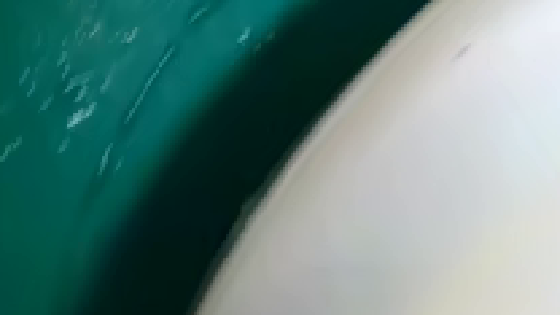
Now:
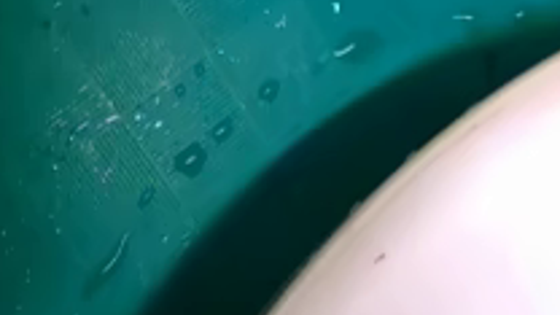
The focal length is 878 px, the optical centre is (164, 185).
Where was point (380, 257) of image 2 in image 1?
[475, 28]
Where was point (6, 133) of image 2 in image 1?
out of view
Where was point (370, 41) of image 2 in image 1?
out of view
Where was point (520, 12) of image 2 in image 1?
out of view
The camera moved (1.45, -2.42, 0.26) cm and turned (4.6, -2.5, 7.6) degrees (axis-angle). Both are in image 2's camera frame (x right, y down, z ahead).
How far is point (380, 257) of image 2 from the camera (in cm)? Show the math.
Same point in image 1: (475, 28)
Lens distortion: small
Without the rotation = (475, 28) rotated by (-4.6, 2.5, -7.6) degrees = (495, 56)
Parallax in y = 56 - 257 = -201 px
Pixels from centre = 56 - 185 = -129 px
Depth = (focal length * move down - pixels from centre * move ahead) / parallax = (878 * (-2.42) - (-129) * 0.26) / (-201) = (-2124.76 - (-33.54)) / (-201) = -2091.22 / (-201) = 10.4 cm
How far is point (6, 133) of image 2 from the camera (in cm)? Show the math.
Same point in image 1: out of view, so can't triangulate
Depth ~ 9.7 cm
